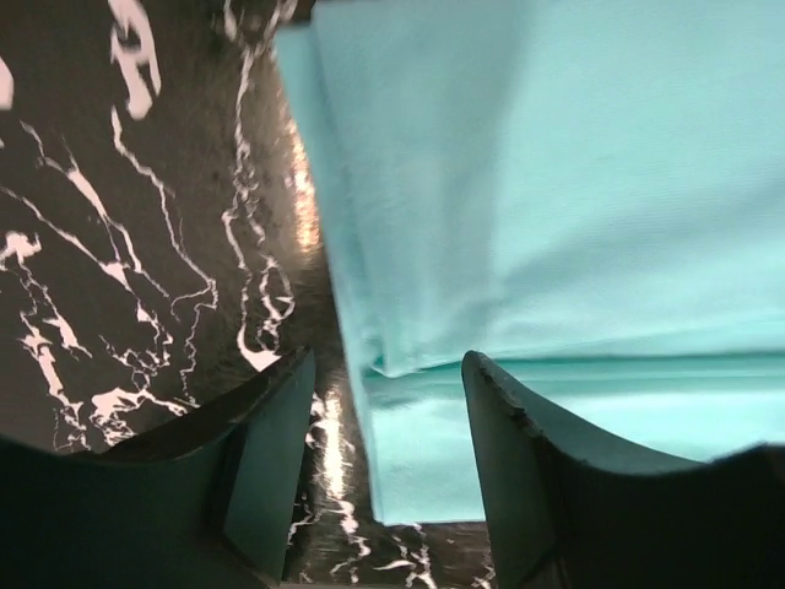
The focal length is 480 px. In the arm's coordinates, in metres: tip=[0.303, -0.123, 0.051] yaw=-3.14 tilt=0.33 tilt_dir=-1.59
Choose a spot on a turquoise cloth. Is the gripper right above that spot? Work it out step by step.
Turquoise cloth: pixel (548, 177)
Where the gripper would land: (388, 307)
Error right in the image ≈ 0.049 m
Error up in the image ≈ 0.051 m
Image right, in the arm's axes = (cos(yaw), sin(yaw)) = (cos(-3.14), sin(-3.14)) = (-1.000, -0.002)
Image up, in the arm's axes = (-sin(yaw), cos(yaw)) = (0.002, -1.000)
Move = error right × image right + error up × image up = 0.049 × (-1.000, -0.002) + 0.051 × (0.002, -1.000) = (-0.049, -0.051) m
Target = tip + move = (0.303, -0.123) + (-0.049, -0.051) = (0.254, -0.174) m
Length of the move = √((-0.049)² + (-0.051)²) = 0.071 m
Lined up (within 0.02 m)? 0.071 ≥ 0.02, so no
